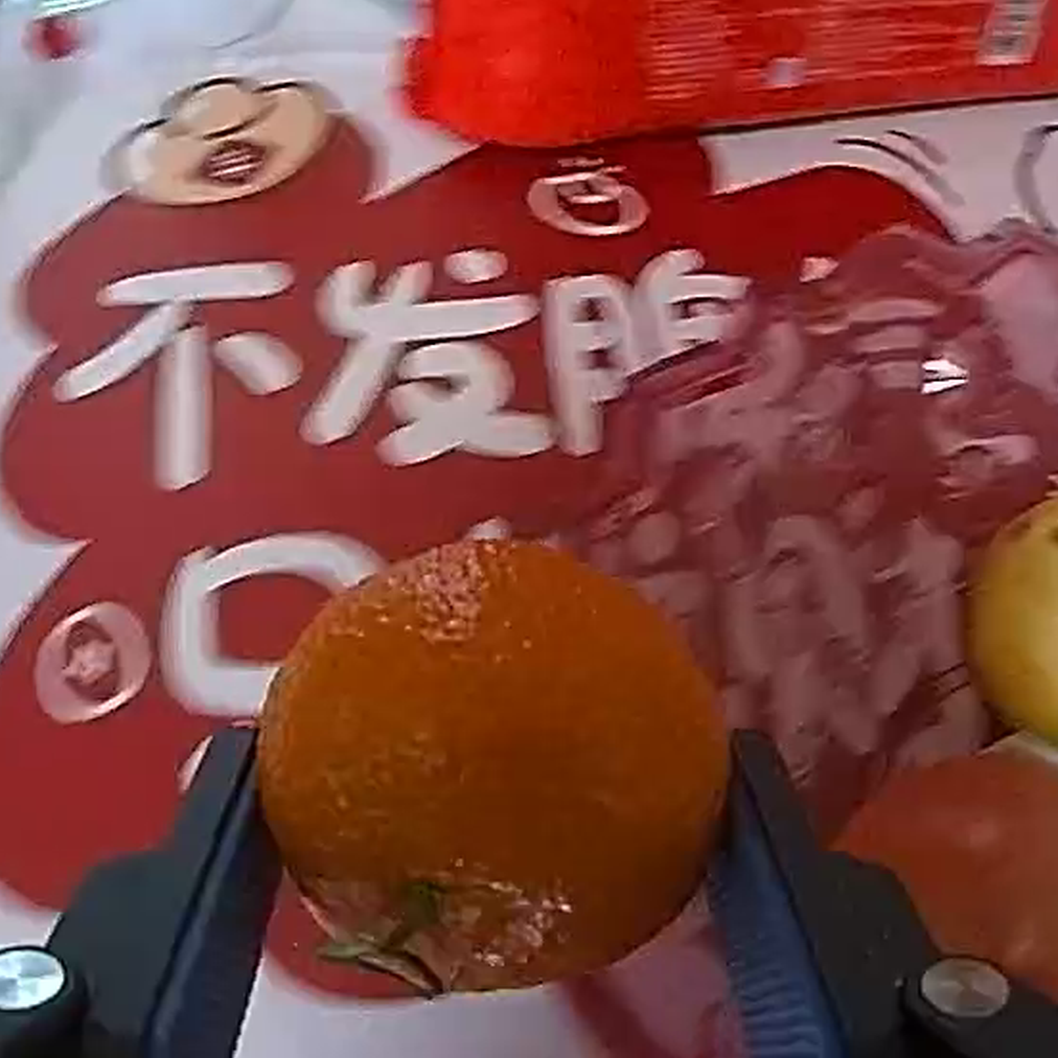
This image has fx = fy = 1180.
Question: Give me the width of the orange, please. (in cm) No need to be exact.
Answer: 4 centimetres

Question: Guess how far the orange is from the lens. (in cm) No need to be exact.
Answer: 9 centimetres

